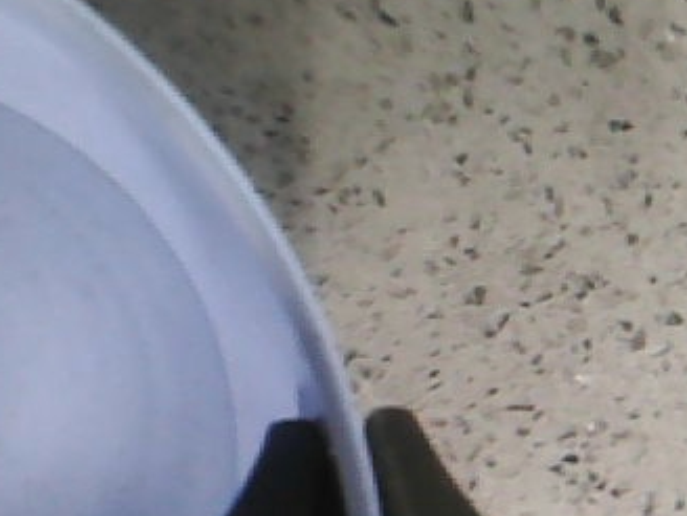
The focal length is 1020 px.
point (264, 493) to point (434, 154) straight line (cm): 8.3
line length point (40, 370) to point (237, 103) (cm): 5.0
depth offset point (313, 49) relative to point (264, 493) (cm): 6.7
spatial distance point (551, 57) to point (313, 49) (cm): 3.9
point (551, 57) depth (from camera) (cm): 16.5
